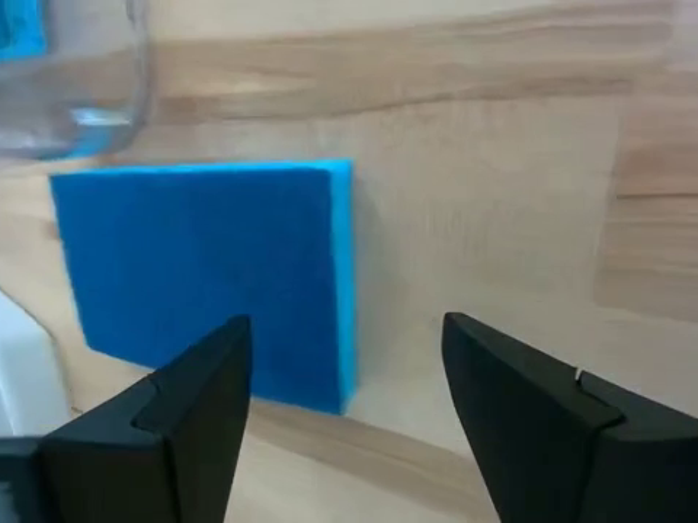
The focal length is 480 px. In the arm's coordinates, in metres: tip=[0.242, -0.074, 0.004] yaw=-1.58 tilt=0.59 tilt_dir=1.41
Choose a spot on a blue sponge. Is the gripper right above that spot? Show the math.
Blue sponge: at (204, 244)
Spot straight below the gripper: (382, 320)
Error right in the image ~ -0.047 m
Error up in the image ~ 0.016 m
Image right, in the arm's axes = (cos(yaw), sin(yaw)) = (cos(-1.58), sin(-1.58)) = (-0.009, -1.000)
Image up, in the arm's axes = (-sin(yaw), cos(yaw)) = (1.000, -0.009)
Move = error right * image right + error up * image up = -0.047 * (-0.009, -1.000) + 0.016 * (1.000, -0.009) = (0.016, 0.047) m
Target = tip + move = (0.242, -0.074) + (0.016, 0.047) = (0.258, -0.027) m
Distance to move = sqrt(0.016**2 + 0.047**2) = 0.050 m
Lined up (within 0.02 m)? 0.050 >= 0.02, so no
